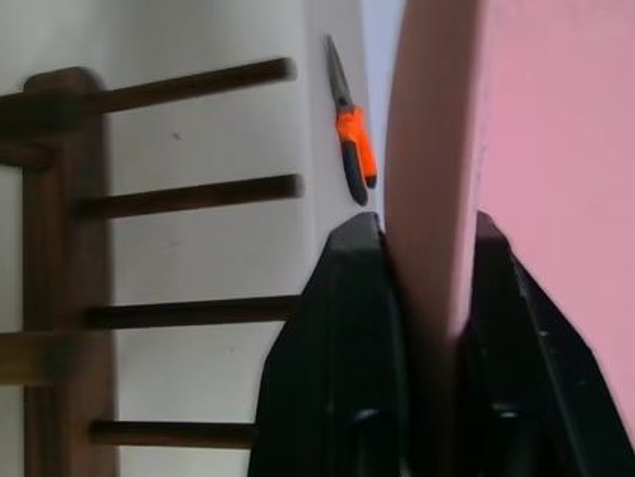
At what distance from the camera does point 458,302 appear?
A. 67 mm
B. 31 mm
A. 67 mm
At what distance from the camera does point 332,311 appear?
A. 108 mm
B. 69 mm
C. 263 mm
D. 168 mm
B. 69 mm
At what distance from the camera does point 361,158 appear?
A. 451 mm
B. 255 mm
A. 451 mm
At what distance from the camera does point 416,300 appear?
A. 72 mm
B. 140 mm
A. 72 mm
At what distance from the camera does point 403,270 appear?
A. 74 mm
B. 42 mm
A. 74 mm
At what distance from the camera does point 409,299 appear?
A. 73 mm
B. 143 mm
A. 73 mm
